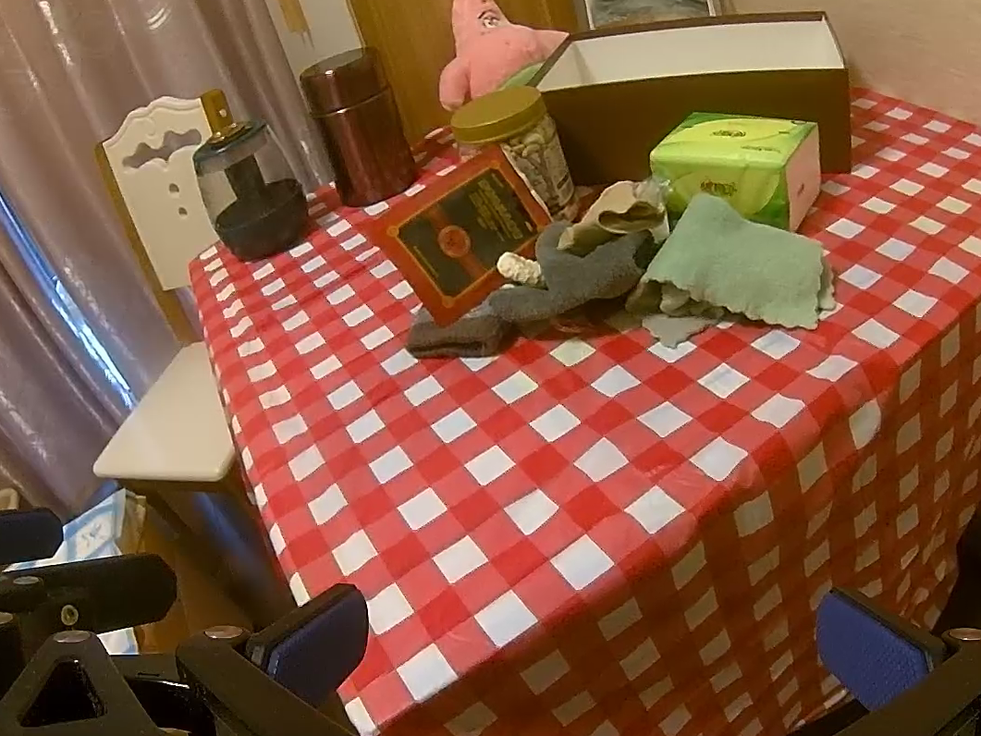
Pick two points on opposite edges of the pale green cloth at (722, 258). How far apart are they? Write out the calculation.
Real span ~ 13.3 cm
Endpoints: (657, 253), (829, 268)
Apparent span = sqrt((829 - 657)**2 + (268 - 253)**2) = 173 px
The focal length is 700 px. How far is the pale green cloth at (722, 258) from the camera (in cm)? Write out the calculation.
Distance from the camera = focal length * real span / apparent span = 700 * 13.3 / 173 = 53.8 cm
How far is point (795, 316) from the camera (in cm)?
49.8
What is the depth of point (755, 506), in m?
0.43
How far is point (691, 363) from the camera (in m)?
0.50
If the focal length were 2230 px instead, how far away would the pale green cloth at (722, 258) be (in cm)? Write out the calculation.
Distance from the camera = focal length * real span / apparent span = 2230 * 13.3 / 173 = 171.4 cm
